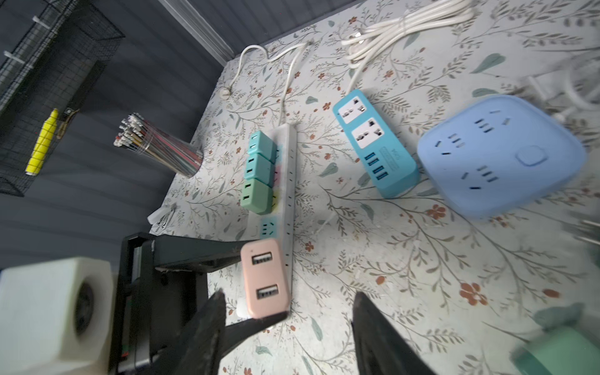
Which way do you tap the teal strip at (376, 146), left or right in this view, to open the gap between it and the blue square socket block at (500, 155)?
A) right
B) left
B
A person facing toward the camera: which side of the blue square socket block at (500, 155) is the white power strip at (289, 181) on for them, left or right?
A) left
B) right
B
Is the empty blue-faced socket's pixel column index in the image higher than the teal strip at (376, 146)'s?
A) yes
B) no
B
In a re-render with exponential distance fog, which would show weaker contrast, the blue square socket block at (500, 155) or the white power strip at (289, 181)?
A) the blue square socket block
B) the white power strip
B
